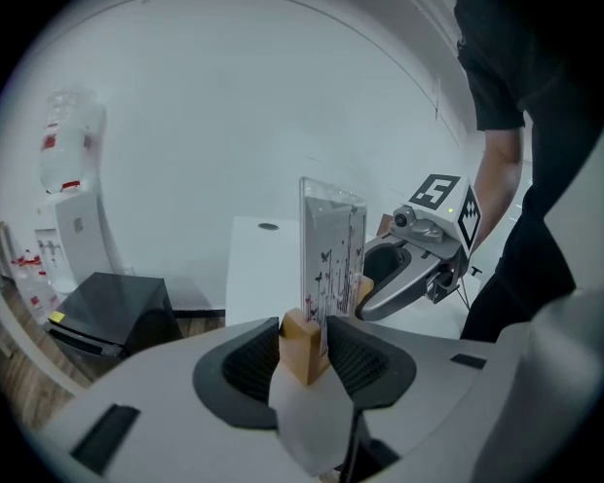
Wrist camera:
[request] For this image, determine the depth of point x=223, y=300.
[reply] It's 868 mm away.
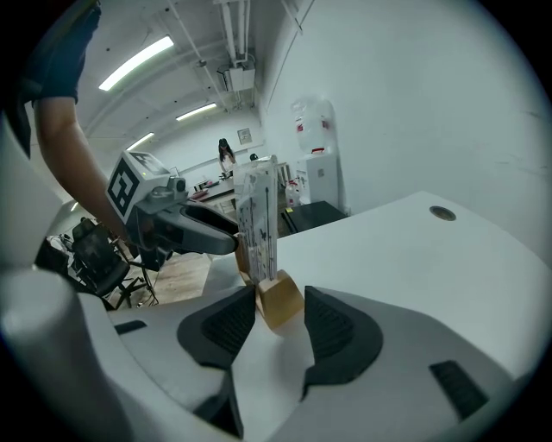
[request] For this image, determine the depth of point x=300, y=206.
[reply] It's 1025 mm away.
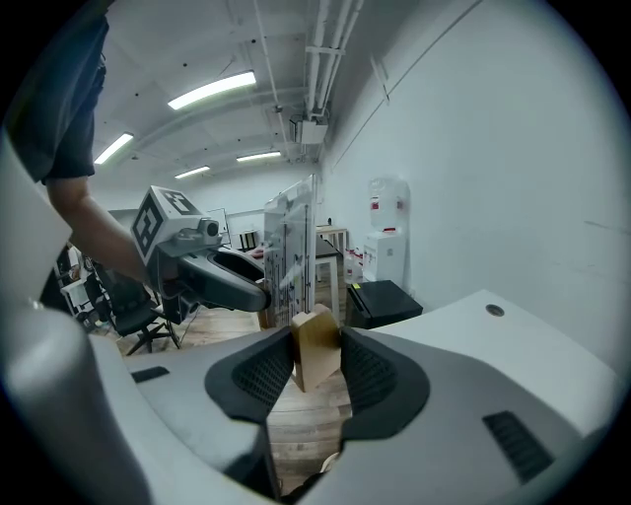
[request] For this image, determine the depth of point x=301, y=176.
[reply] It's 4694 mm away.
